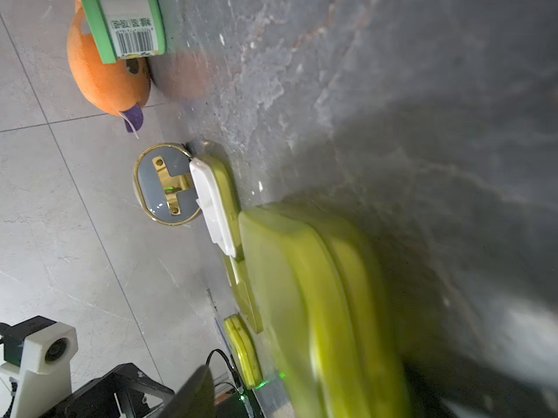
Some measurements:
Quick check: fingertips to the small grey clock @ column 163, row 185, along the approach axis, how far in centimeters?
21.7
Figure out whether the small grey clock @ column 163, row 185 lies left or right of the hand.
left
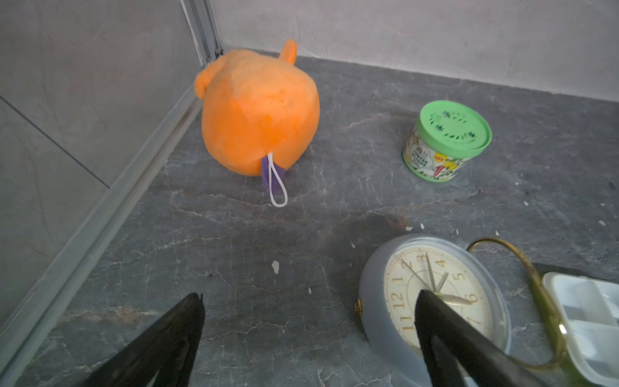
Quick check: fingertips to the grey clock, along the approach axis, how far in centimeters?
3.1
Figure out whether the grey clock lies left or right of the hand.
right
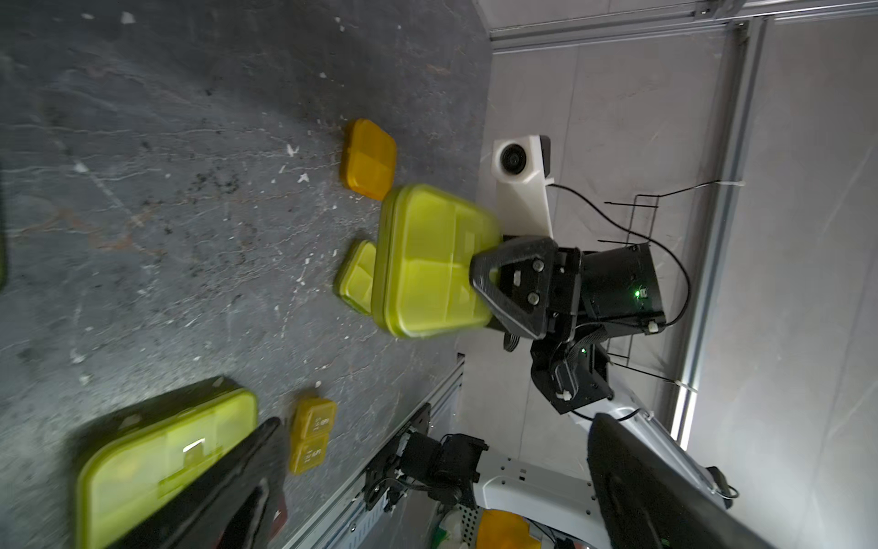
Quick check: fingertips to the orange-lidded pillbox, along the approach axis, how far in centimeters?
27.6
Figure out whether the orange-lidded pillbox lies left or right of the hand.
left
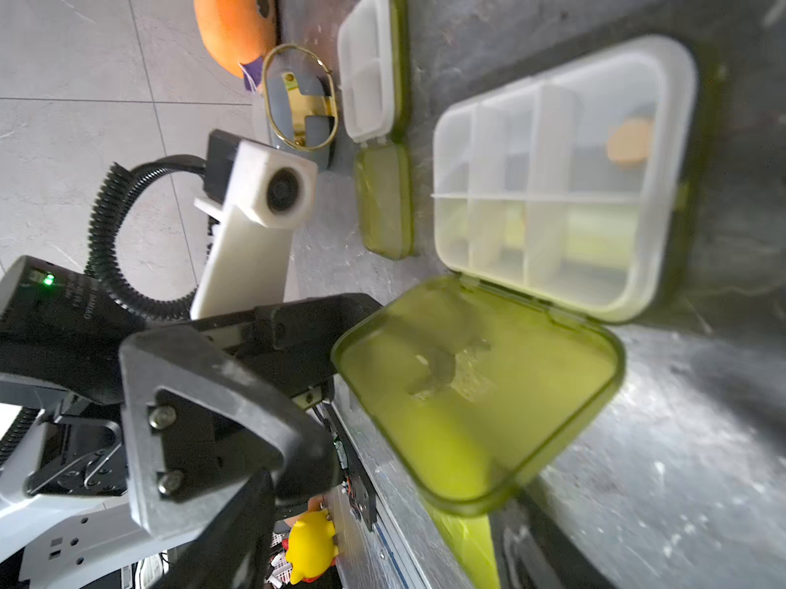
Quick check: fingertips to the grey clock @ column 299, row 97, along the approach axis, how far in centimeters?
25.3
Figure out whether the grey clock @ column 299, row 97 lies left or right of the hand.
left
